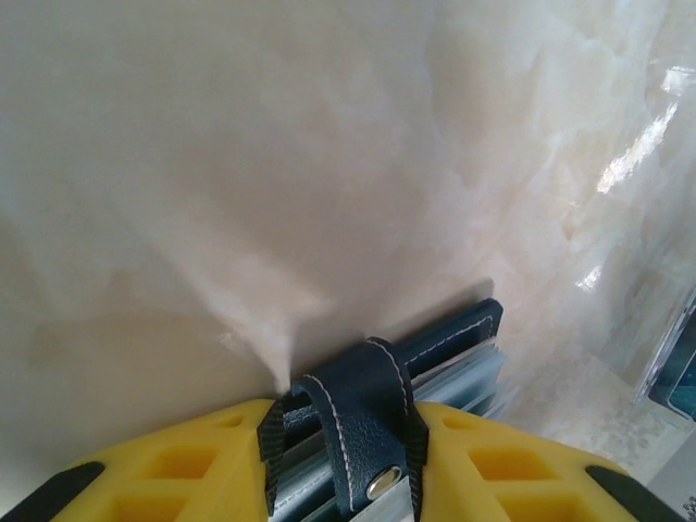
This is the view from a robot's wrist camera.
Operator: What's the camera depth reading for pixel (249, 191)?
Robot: Approx. 2.7in
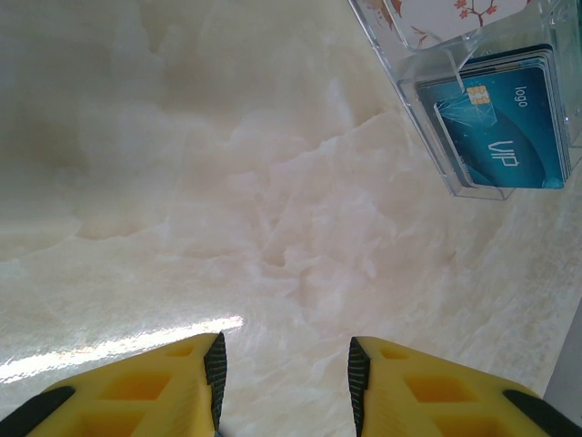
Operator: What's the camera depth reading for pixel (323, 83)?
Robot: Approx. 6.0in
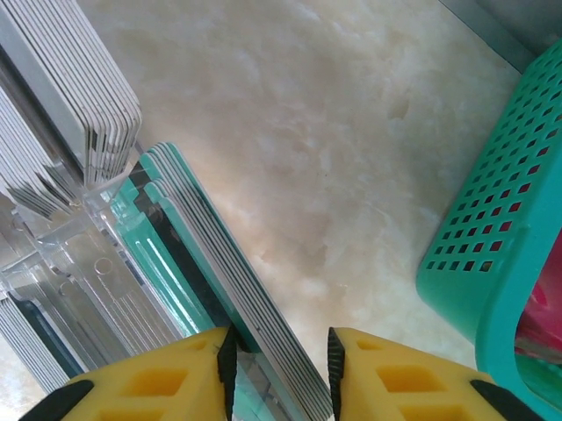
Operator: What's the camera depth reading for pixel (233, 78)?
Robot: Approx. 8.0in
